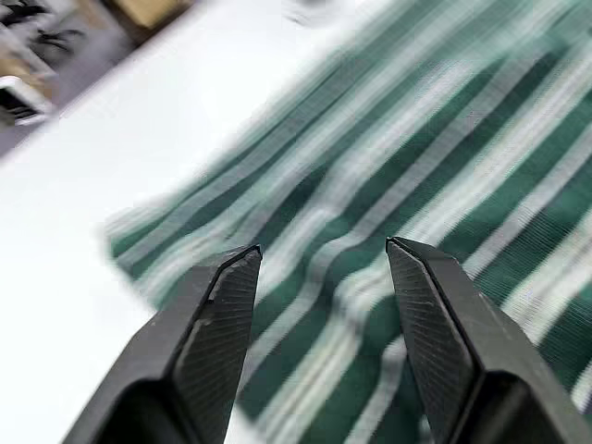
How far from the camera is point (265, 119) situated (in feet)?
0.638

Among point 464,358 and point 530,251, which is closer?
point 464,358

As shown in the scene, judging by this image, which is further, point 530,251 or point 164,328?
point 530,251

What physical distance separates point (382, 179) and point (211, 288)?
0.316 feet

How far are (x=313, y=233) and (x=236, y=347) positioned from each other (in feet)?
0.231

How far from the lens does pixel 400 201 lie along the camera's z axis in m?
0.128

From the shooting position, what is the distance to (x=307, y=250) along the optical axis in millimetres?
132

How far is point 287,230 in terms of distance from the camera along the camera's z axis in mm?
142

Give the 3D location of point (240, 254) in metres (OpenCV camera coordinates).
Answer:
(-0.020, 0.005, 0.086)

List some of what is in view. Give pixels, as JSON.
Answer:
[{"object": "cloth", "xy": [444, 139]}]

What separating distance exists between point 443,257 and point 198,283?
0.063m

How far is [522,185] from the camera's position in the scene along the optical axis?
11.4 centimetres

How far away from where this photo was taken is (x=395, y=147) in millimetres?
137

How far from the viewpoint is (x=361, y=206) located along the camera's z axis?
0.432 ft

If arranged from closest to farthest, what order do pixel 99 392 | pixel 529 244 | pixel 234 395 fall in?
pixel 99 392, pixel 234 395, pixel 529 244

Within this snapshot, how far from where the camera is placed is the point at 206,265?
7.7 centimetres

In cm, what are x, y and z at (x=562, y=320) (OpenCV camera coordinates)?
(8.4, 2.7, 9.1)

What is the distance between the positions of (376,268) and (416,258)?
0.040 meters
